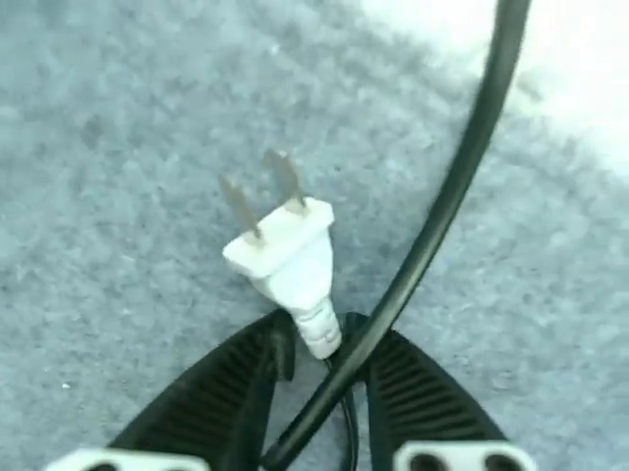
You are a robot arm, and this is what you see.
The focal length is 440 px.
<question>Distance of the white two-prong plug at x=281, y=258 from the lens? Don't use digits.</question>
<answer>ten centimetres</answer>
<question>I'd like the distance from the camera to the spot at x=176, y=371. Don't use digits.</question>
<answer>thirteen centimetres</answer>
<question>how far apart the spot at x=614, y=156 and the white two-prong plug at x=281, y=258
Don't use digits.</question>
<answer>eight centimetres</answer>
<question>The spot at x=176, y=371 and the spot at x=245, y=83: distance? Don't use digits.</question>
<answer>eight centimetres</answer>
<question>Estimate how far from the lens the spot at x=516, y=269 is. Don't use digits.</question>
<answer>eleven centimetres</answer>
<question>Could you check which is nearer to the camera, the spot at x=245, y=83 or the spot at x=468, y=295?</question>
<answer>the spot at x=245, y=83</answer>
